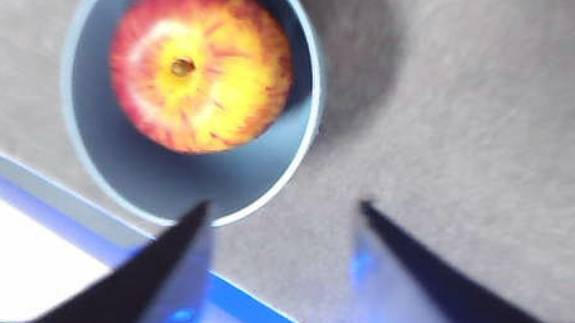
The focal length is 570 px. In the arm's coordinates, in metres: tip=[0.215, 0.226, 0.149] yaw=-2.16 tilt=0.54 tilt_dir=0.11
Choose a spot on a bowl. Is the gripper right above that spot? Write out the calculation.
Bowl: pixel (165, 174)
Spot straight below the gripper: (394, 170)
Gap right in the picture ≈ -0.105 m
Gap up in the picture ≈ -0.003 m
Picture right, in the arm's axes = (cos(yaw), sin(yaw)) = (cos(-2.16), sin(-2.16)) = (-0.556, -0.831)
Picture up, in the arm's axes = (-sin(yaw), cos(yaw)) = (0.831, -0.556)
Move = gap right × picture right + gap up × picture up = -0.105 × (-0.556, -0.831) + (-0.003) × (0.831, -0.556) = (0.056, 0.089) m
New position = tip + move = (0.215, 0.226) + (0.056, 0.089) = (0.271, 0.315) m
Distance to move = √(0.056² + 0.089²) = 0.105 m
Lined up (within 0.02 m)? 0.105 ≥ 0.02, so no
